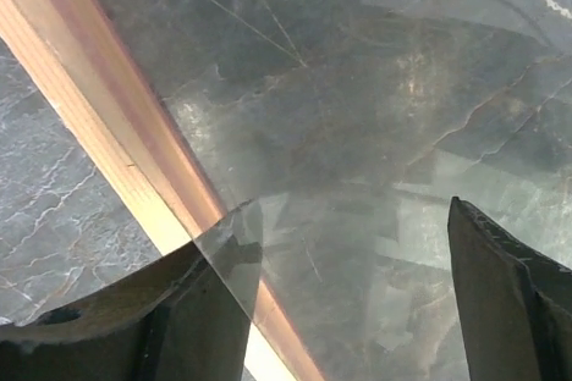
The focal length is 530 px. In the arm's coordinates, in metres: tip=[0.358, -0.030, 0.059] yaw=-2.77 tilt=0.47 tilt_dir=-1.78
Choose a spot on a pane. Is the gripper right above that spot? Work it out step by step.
Pane: at (410, 43)
Going straight down, the gripper lands at: (319, 133)
Gap right in the picture: about 0.033 m
Gap up in the picture: about 0.031 m
Picture right, in the arm's axes = (cos(yaw), sin(yaw)) = (cos(-2.77), sin(-2.77)) = (-0.932, -0.363)
Picture up, in the arm's axes = (-sin(yaw), cos(yaw)) = (0.363, -0.932)
Move = gap right * picture right + gap up * picture up = 0.033 * (-0.932, -0.363) + 0.031 * (0.363, -0.932) = (-0.020, -0.041) m
Target = tip + move = (0.358, -0.030) + (-0.020, -0.041) = (0.338, -0.071) m
Length of the move = sqrt((-0.020)^2 + (-0.041)^2) = 0.046 m
Lined up (within 0.02 m)? 0.046 >= 0.02, so no
